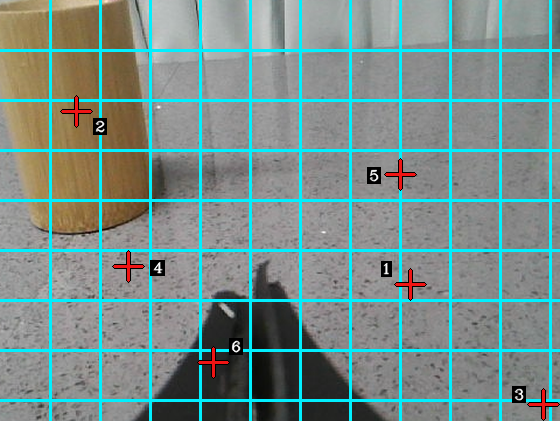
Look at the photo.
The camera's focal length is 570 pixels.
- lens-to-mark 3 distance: 21.5 cm
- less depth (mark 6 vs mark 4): Mark 6
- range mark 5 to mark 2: 21.3 cm
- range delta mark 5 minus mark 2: 8.5 cm
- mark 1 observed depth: 28.1 cm
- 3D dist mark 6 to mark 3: 17.1 cm
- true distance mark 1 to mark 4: 14.5 cm
